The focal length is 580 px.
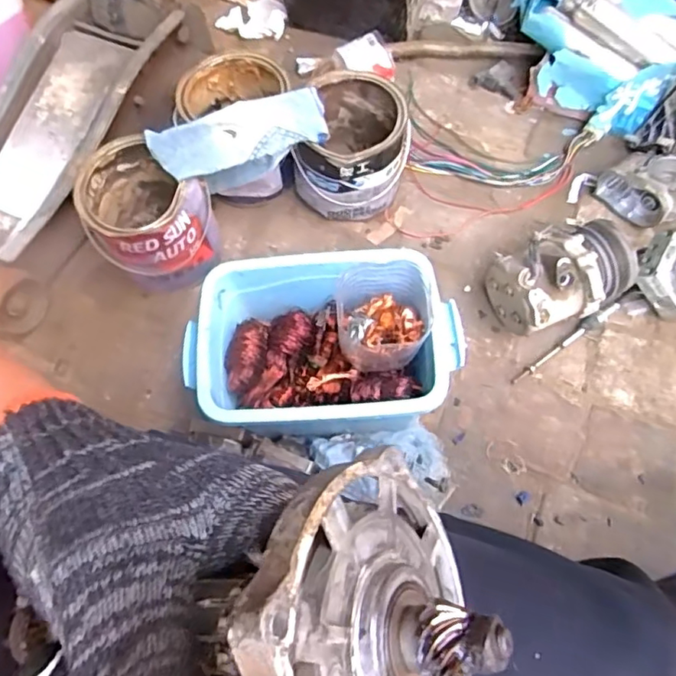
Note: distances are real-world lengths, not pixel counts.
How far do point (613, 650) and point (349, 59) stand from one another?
2.786 feet

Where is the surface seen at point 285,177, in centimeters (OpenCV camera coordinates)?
(-7.8, -23.9, 86.1)

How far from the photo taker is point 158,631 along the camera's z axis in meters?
0.125

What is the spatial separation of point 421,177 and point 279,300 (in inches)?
13.25

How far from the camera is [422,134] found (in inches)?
36.56

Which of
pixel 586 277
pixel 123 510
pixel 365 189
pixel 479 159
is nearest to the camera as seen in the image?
pixel 123 510

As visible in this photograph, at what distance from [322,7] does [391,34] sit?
131mm

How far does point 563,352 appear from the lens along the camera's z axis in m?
0.746

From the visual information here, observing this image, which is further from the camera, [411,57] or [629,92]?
[411,57]

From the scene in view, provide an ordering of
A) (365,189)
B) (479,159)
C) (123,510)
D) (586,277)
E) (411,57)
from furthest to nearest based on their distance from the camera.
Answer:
(411,57) → (479,159) → (365,189) → (586,277) → (123,510)

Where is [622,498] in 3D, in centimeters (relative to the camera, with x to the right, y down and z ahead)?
(33.1, 18.7, 67.1)

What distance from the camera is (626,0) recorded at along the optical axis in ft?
2.569

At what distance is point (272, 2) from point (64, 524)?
116.6 centimetres

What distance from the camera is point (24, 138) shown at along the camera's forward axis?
0.881m

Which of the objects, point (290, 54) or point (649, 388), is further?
point (290, 54)

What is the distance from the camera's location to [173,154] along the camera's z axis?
75.5cm

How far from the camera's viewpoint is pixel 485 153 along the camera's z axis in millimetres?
894

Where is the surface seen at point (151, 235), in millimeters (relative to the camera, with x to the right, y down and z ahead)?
(-234, -128, 725)

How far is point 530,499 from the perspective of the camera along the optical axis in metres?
0.678

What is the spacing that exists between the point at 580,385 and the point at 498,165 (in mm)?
364

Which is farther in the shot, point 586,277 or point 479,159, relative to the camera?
point 479,159

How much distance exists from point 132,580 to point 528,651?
0.286 m

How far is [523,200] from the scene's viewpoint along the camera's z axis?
85.0cm
